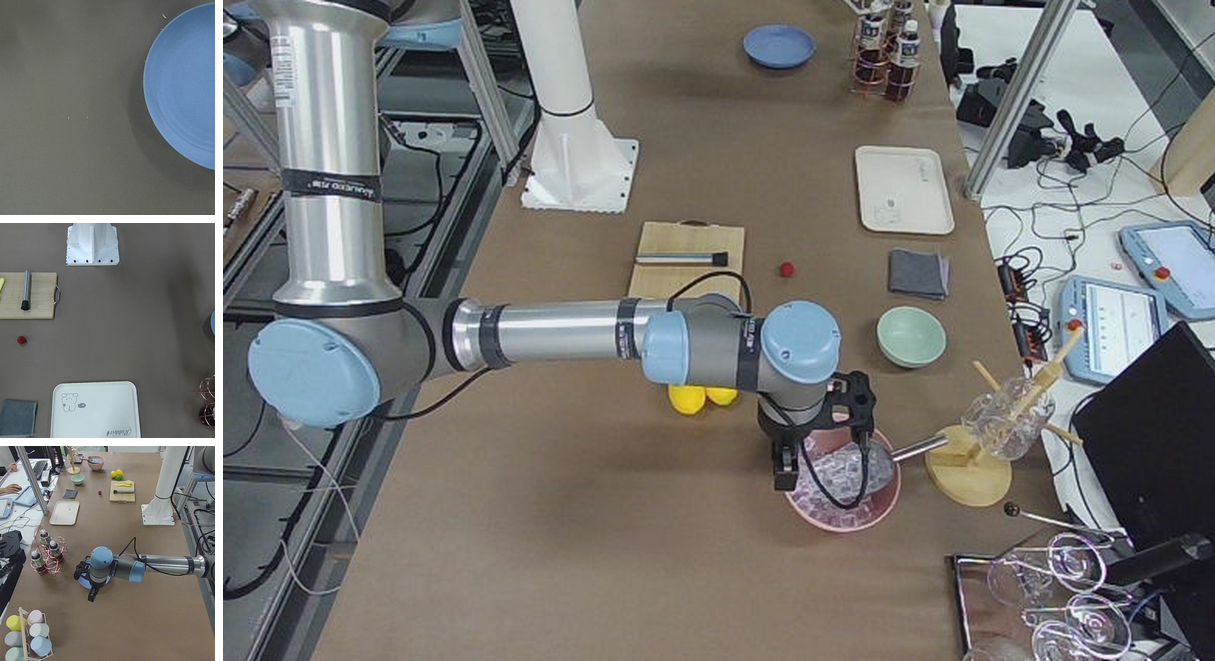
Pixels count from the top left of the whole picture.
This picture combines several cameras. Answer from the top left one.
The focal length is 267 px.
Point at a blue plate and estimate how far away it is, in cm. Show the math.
Pixel: (209, 89)
Edges: (201, 5), (201, 165)
Apparent size = 165 - 5 = 160 px
Physical size ≈ 21.5 cm
Depth = focal length * physical size / apparent size = 267 * 21.5 / 160 = 35.9 cm
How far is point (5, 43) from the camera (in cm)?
39.7
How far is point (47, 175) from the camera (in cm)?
37.2
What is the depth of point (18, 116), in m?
0.383
